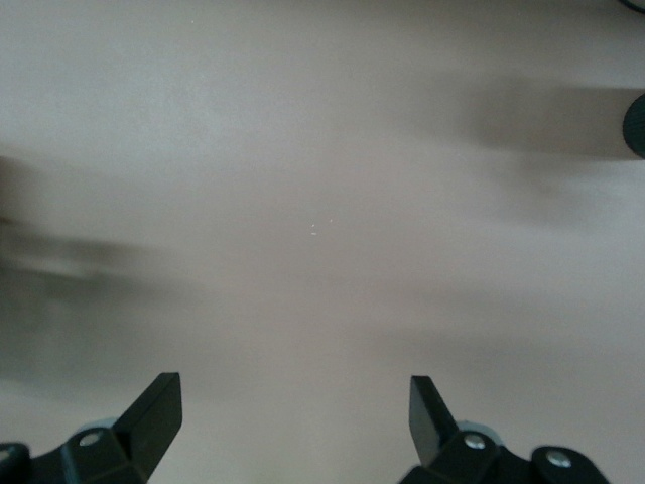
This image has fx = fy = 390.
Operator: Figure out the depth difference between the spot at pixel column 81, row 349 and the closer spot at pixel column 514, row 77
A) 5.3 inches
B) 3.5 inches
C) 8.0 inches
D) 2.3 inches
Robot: B
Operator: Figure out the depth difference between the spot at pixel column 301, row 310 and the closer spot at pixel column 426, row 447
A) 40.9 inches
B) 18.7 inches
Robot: B
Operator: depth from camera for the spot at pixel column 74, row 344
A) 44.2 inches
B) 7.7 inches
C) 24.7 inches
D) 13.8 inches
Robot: C
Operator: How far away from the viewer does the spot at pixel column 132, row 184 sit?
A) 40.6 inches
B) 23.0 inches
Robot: B
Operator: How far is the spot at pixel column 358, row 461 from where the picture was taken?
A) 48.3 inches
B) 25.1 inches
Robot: B
